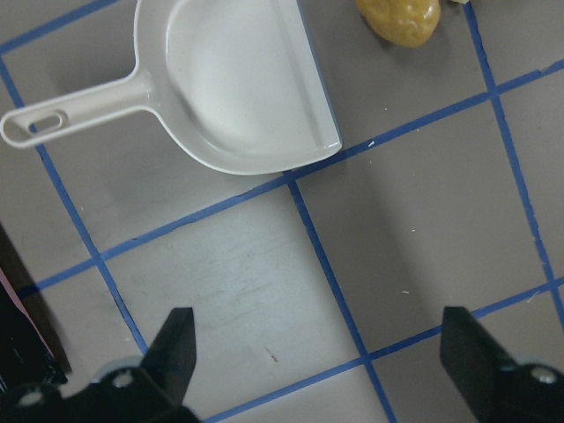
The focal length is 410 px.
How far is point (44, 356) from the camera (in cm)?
46.9
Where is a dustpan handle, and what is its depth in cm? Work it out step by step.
Position in the image: (69, 112)
Endpoints: (70, 93), (81, 129)
Size in the image = √((81 − 70)² + (129 − 93)²) = 38 px
Actual size ≈ 3.1 cm
Depth = focal length × actual size ÷ size in the image = 410 × 3.1 ÷ 38 = 33.4 cm
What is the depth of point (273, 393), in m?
0.507
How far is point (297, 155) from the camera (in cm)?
44.5
